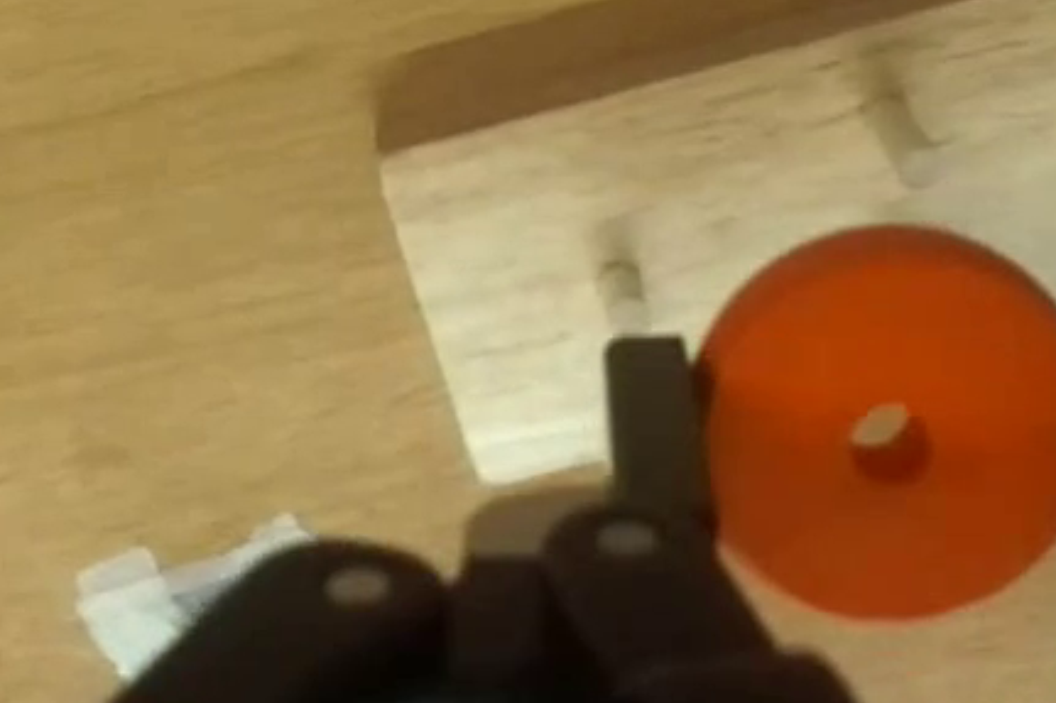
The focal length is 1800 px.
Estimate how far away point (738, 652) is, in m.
0.112
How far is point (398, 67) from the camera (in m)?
0.242
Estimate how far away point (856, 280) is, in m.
0.158
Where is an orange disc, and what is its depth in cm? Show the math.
Pixel: (897, 358)
Edges: (878, 229), (921, 616)
Size in the image = √((921 - 878)² + (616 - 229)²) = 389 px
Real size ≈ 3.5 cm
Depth = focal length · real size / size in the image = 1800 · 3.5 / 389 = 16.2 cm
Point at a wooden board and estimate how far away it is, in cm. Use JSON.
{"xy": [689, 170], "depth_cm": 24.3}
